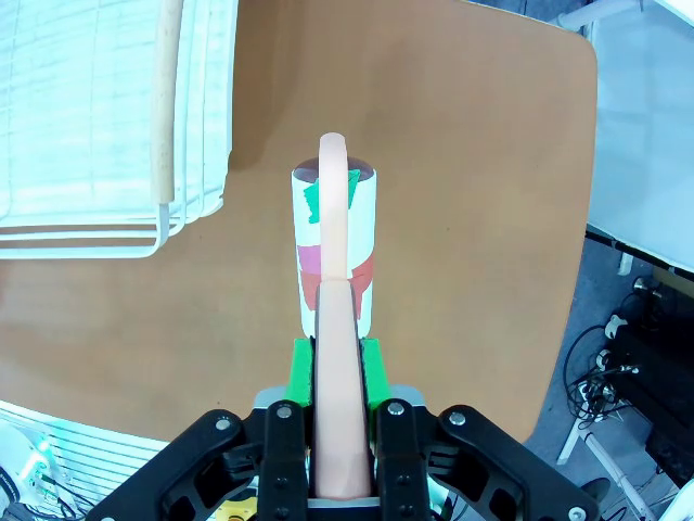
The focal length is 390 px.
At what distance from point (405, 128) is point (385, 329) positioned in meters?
0.235

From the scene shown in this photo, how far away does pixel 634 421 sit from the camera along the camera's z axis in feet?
5.282

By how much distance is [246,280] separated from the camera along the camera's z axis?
0.444m

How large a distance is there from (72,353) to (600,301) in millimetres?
1707

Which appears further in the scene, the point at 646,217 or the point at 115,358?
the point at 646,217

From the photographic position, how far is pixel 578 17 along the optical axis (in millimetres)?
574

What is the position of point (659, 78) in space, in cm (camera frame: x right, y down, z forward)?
(82.0, -49.5, 70.4)

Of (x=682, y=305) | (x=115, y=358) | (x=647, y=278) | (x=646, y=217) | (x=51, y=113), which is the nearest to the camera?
(x=51, y=113)

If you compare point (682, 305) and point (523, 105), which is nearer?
point (523, 105)

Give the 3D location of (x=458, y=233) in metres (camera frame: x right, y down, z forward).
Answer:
(0.129, -0.039, 0.445)

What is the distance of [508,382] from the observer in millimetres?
510

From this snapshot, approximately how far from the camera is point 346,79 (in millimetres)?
391

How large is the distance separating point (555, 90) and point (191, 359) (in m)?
0.571

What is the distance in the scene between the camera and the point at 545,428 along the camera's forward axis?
154.3 cm

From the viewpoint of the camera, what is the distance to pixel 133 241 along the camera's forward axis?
42.0cm

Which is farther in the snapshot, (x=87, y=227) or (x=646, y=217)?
(x=646, y=217)

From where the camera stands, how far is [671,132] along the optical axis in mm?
698

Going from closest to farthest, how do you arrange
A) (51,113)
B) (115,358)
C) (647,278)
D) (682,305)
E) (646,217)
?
(51,113)
(115,358)
(646,217)
(682,305)
(647,278)

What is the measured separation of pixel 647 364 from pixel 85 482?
1.806m

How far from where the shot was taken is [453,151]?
0.418m

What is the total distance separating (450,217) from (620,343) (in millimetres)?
1394

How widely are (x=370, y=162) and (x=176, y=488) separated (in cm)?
38.3

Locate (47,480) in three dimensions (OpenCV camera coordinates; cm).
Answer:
(-65.2, 46.2, 57.5)
